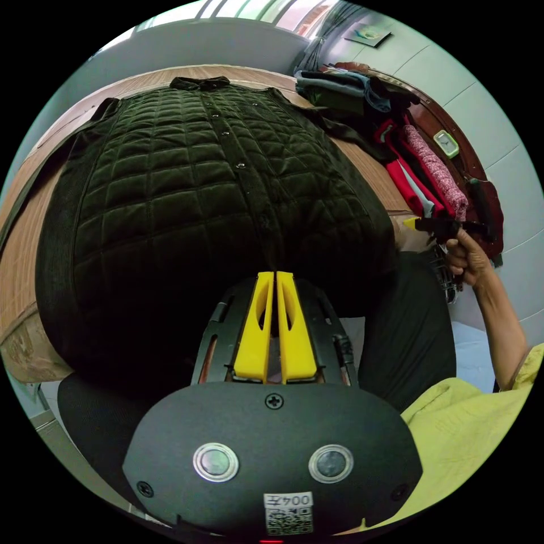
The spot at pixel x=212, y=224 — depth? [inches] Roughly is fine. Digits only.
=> 5
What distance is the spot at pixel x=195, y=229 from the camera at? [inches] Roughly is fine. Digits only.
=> 5
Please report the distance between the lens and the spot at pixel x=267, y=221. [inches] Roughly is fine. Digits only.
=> 6
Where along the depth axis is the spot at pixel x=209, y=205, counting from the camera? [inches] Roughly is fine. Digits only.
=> 5
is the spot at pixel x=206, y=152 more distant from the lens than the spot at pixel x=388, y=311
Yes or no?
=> No
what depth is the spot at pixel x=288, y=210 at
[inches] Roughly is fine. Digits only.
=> 7
